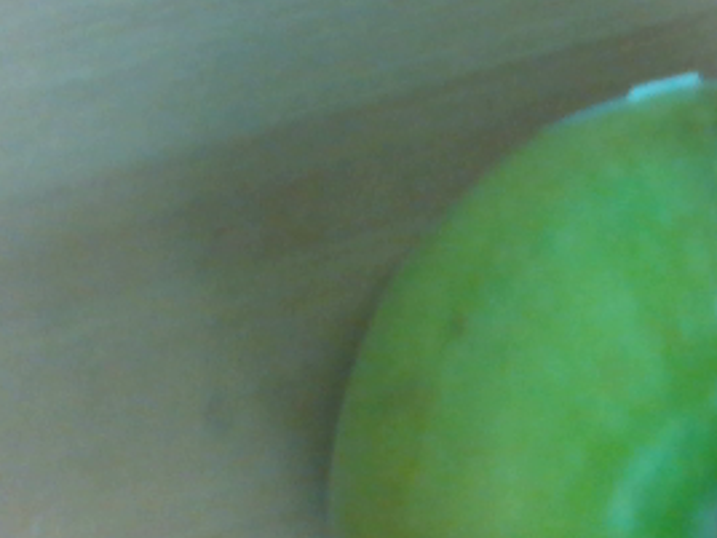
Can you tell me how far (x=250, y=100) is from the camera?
16.4 cm

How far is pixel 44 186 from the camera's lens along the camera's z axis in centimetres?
16.5

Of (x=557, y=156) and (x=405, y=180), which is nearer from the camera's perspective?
(x=557, y=156)

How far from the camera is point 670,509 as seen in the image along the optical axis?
0.117 meters

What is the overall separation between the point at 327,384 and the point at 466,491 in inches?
2.02

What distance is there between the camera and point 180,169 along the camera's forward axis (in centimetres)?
16.5

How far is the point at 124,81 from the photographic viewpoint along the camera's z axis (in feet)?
0.534

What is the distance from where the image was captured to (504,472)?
118mm

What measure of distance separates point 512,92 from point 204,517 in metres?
0.055

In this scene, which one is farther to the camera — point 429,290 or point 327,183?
point 327,183

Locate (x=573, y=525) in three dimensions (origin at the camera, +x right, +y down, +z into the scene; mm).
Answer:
(15, 18, 116)

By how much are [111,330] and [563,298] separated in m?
0.064

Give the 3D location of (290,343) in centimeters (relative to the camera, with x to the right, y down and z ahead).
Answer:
(-0.7, 0.8, 16.9)

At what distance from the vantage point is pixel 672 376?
11.5cm

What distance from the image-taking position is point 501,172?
131 millimetres

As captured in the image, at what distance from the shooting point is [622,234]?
117 mm

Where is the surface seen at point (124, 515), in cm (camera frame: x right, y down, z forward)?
(-2.4, 2.5, 17.1)

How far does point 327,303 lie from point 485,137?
0.024 m

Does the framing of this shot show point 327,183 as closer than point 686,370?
No

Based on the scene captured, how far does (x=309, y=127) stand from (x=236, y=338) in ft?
0.076
